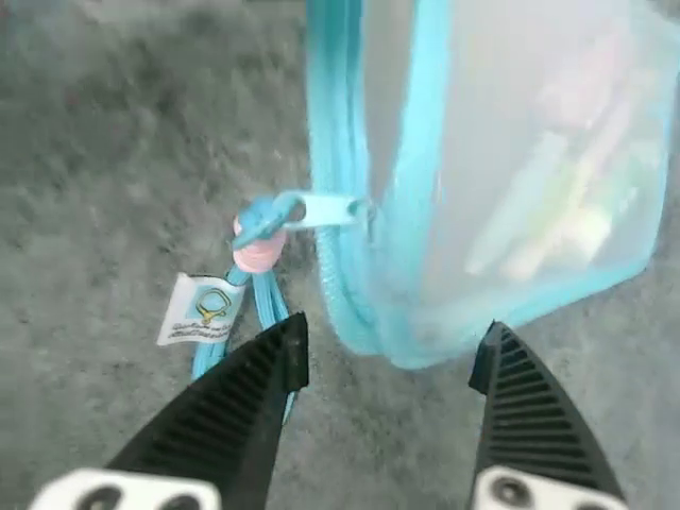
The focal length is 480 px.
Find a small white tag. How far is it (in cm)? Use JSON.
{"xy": [204, 305], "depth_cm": 18.7}
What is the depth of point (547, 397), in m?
0.10
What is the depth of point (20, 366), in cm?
16.9
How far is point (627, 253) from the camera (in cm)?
25.5
